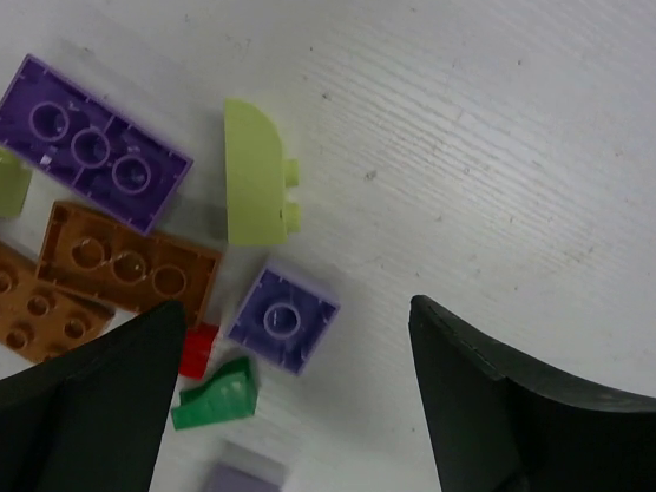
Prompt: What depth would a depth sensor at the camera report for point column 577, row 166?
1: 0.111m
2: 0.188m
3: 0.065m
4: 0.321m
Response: 2

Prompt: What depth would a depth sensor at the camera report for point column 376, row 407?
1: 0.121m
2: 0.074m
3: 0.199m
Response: 3

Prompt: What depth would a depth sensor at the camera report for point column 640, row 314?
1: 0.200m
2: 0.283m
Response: 1

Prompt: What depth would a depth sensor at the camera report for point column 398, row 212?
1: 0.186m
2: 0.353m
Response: 1

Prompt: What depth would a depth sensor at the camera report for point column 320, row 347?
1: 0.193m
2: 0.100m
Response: 1

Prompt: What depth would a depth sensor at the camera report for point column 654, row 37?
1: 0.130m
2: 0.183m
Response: 2

